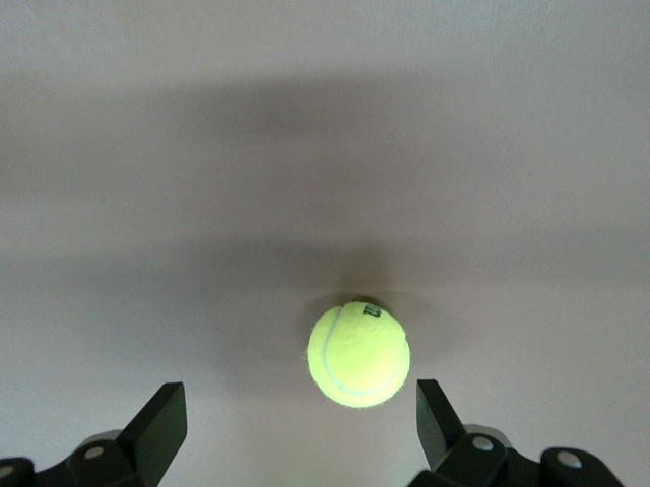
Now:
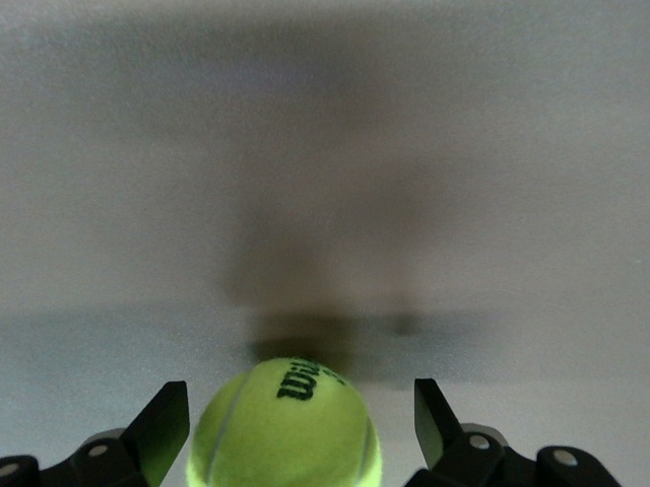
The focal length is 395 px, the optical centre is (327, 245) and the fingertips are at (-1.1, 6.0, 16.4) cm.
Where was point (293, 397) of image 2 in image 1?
[371, 314]
